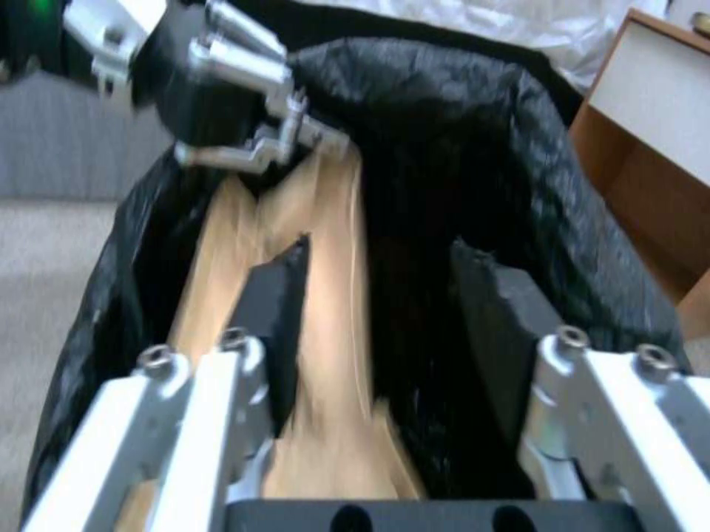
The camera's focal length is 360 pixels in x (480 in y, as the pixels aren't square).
Q: which one closer to camera, the spot at (641, 207) or the spot at (621, 72)?
A: The spot at (621, 72)
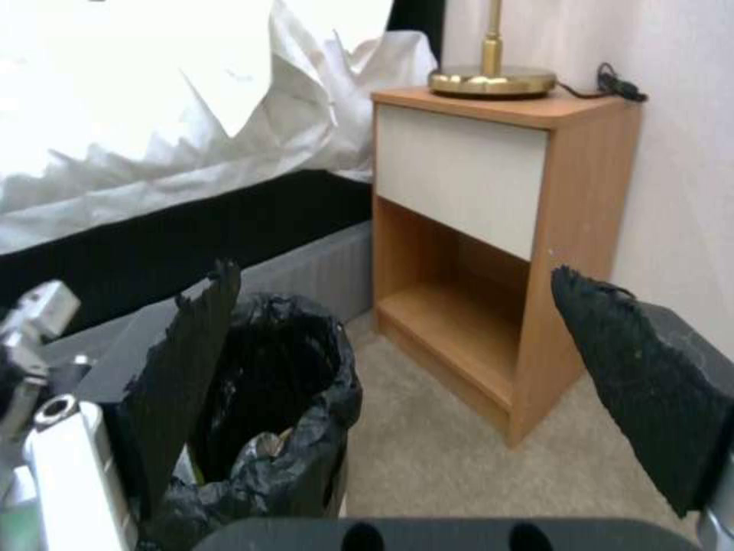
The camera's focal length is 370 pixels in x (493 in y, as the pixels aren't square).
Q: which one closer to camera, the spot at (285, 364) or the spot at (126, 466)?
A: The spot at (126, 466)
